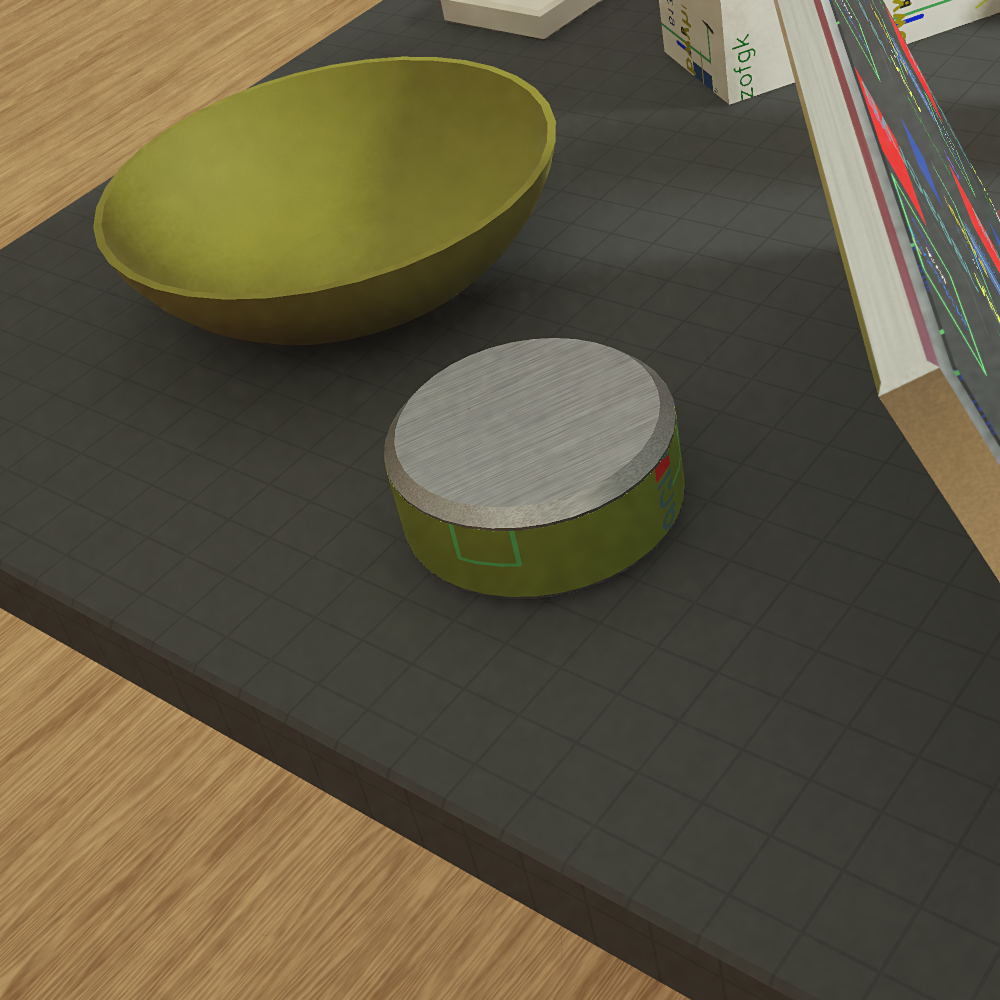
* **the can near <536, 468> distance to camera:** 41.0 centimeters
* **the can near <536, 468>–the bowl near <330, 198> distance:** 23.8 centimeters
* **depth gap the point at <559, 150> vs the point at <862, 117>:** 38.3 centimeters
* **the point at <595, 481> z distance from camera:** 40.2 centimeters
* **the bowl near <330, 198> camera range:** 60.4 centimeters
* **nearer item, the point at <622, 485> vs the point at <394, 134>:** The point at <622, 485>
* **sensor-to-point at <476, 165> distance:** 58.3 centimeters
